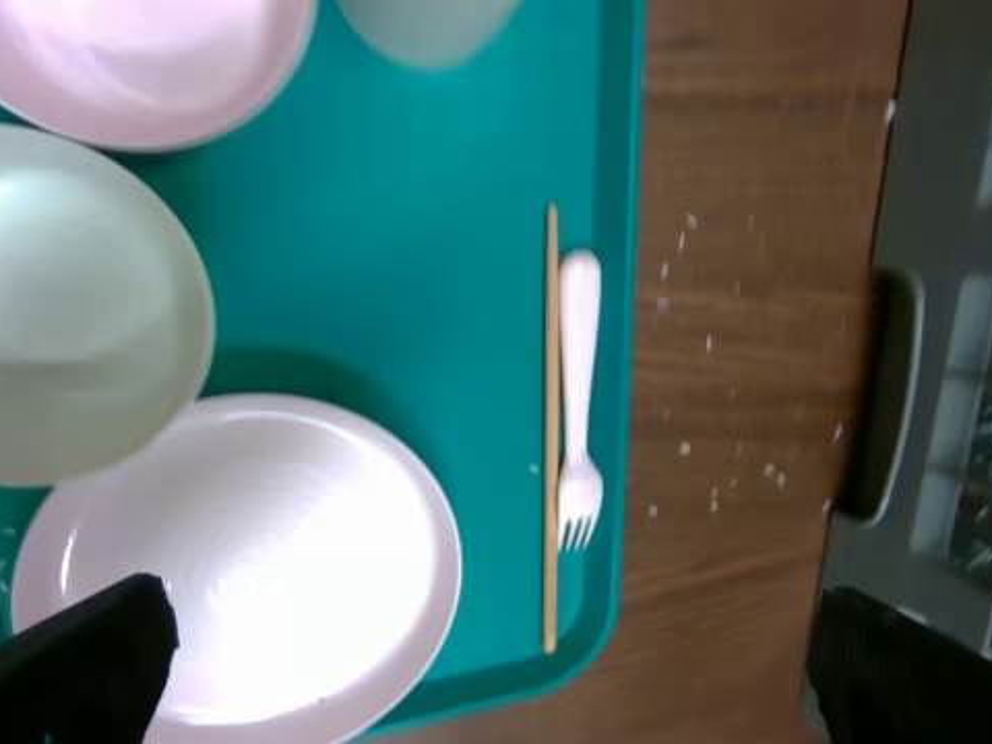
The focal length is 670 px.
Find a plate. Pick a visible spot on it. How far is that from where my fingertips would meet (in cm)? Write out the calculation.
Where the fingertips would meet: pixel (488, 611), depth ≈ 9.5 cm
Plate: pixel (277, 507), depth ≈ 30.6 cm
Ahead = object depth - fingertip depth = 30.6 - 9.5 = 21.1 cm
Right of the fingertips ≈ -9.8 cm
Down from the fingertips ≈ 2.7 cm
Total distance = √(ahead² + right² + down²) = √(21.1² + (-9.8)² + 2.7²) = 23.4 cm
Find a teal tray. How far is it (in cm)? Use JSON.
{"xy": [360, 207], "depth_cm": 28.7}
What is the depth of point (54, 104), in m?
0.221
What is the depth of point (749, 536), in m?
0.407
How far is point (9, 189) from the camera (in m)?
0.237
